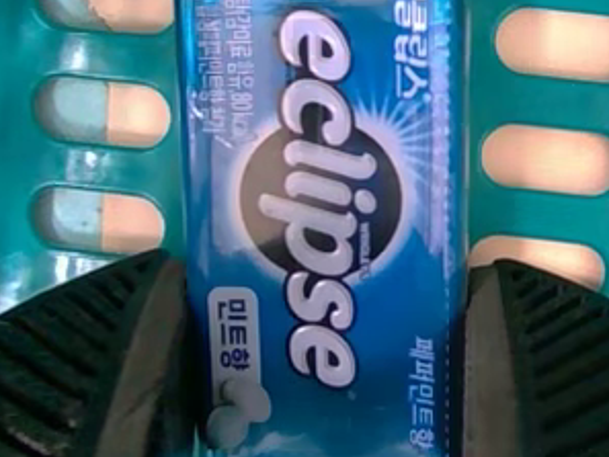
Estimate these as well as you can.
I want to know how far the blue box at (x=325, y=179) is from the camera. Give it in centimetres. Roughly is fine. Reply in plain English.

11cm, roughly.

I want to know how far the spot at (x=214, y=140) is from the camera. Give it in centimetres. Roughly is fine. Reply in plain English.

11cm, roughly.

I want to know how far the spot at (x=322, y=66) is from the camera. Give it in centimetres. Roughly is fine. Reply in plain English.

10cm, roughly.

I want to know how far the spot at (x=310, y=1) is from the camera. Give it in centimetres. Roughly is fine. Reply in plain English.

10cm, roughly.

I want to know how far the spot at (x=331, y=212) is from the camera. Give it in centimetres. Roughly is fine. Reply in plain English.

11cm, roughly.

